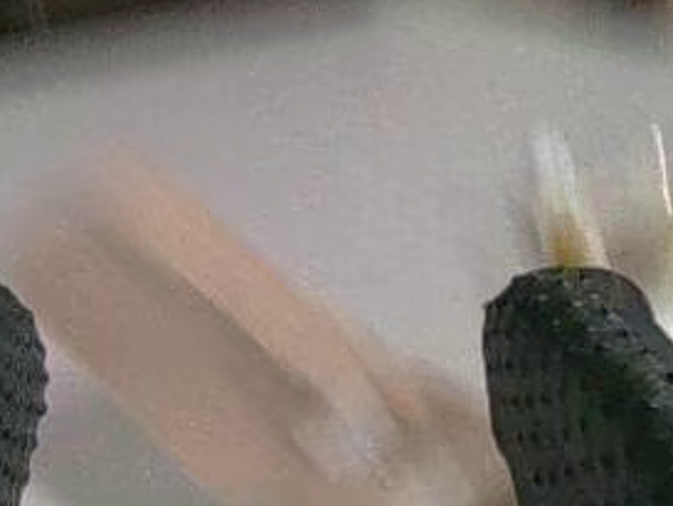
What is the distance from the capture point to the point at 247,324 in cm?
21.1

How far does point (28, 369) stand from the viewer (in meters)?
0.095

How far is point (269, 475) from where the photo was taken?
8.02 inches

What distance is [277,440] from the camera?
0.675 feet

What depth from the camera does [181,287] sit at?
0.690 feet

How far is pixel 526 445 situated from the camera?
0.098 m

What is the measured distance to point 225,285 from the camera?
8.46 inches
